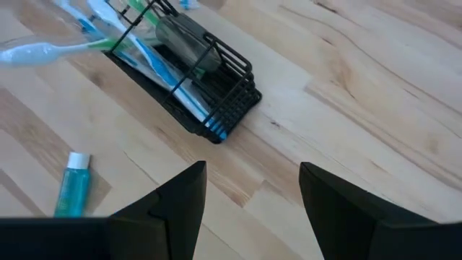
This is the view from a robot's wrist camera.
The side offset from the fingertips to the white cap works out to 8.0 inches left.
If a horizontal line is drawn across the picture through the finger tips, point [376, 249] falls below it.
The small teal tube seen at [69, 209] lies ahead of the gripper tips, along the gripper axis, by 5.5 inches.
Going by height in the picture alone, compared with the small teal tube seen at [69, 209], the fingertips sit higher.
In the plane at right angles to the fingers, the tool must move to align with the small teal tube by 8.3 inches left and 5.4 inches down.
